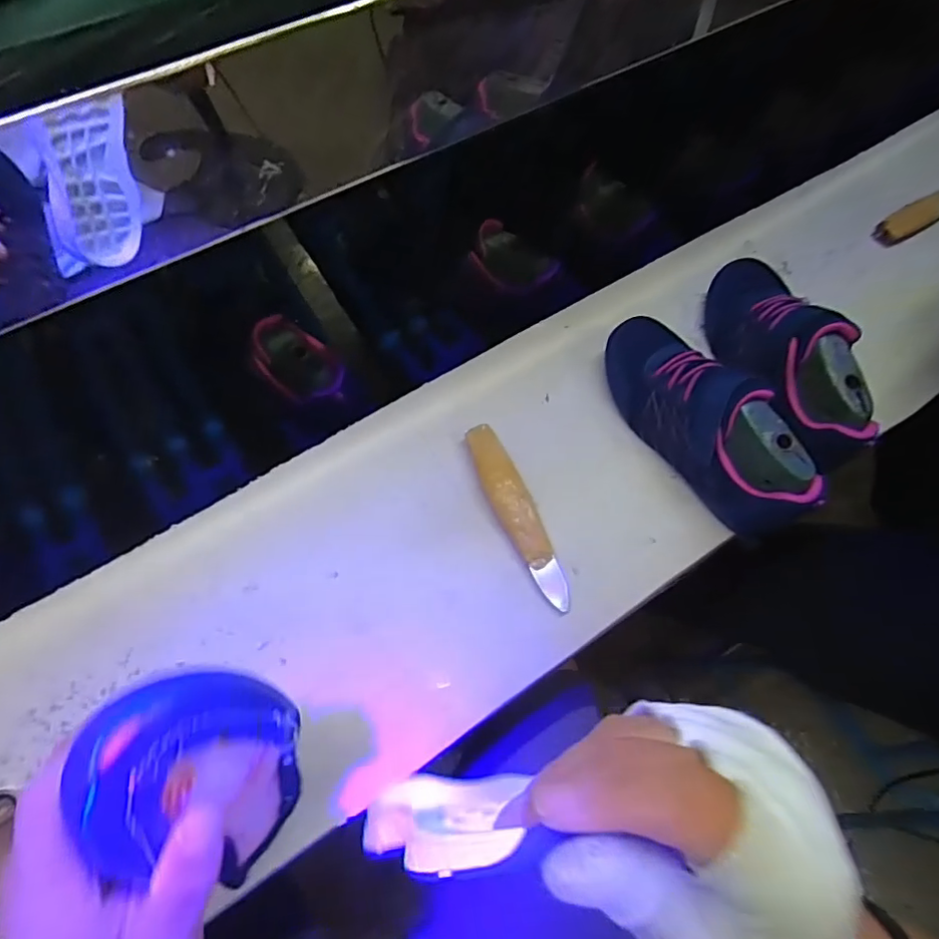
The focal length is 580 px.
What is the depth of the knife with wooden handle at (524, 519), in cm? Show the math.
Opposite edges: (474, 427), (567, 612)
Physical span parallel to the image plane: about 16.9 cm
Span in the image = sqrt((567 - 474)^2 + (612 - 427)^2) = 207 px
Distance = focal length * physical span / span in the image = 580 * 16.9 / 207 = 47.4 cm
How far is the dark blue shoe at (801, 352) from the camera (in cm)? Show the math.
Opposite edges: (720, 270), (875, 441)
Physical span parallel to the image plane: about 20.4 cm
Span in the image = sqrt((875 - 720)^2 + (441 - 270)^2) = 231 px
Distance = focal length * physical span / span in the image = 580 * 20.4 / 231 = 51.2 cm
